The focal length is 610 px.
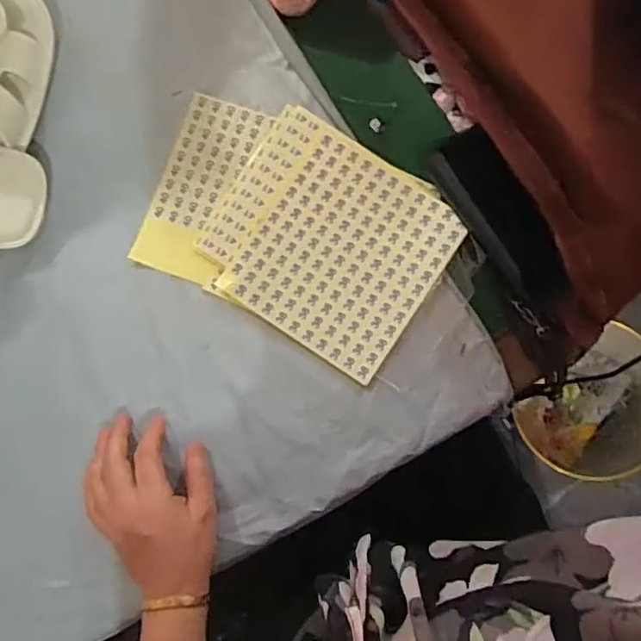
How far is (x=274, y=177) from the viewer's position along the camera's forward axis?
0.545 m

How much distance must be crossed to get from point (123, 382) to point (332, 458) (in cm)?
19.2

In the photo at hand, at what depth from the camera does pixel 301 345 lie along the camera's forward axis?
522 millimetres

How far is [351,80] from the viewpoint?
22.10 inches

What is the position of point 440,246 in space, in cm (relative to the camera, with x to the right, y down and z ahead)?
(10.3, -6.3, 52.1)

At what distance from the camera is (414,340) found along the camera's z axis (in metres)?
0.513

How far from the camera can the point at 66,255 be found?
1.779 ft

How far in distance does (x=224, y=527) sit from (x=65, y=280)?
0.842 ft

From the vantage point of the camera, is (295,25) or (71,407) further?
(295,25)

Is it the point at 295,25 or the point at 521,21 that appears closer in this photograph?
the point at 521,21

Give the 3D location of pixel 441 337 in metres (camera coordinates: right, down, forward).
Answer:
(0.102, 0.014, 0.511)

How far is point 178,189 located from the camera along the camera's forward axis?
554mm

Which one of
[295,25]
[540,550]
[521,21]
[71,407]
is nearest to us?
[540,550]

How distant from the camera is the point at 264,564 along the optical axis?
0.860 meters

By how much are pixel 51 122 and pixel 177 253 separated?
18.0 centimetres

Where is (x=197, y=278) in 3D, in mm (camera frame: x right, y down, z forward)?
(-108, -37, 534)

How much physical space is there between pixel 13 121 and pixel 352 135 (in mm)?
304

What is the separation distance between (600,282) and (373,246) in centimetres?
18.3

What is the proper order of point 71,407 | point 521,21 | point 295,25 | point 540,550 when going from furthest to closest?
point 295,25, point 71,407, point 521,21, point 540,550

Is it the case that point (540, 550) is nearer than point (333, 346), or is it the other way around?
point (540, 550)

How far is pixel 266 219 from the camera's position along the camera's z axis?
538 millimetres

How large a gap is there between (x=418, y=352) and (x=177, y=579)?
10.20 inches

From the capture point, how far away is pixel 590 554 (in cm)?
35.9
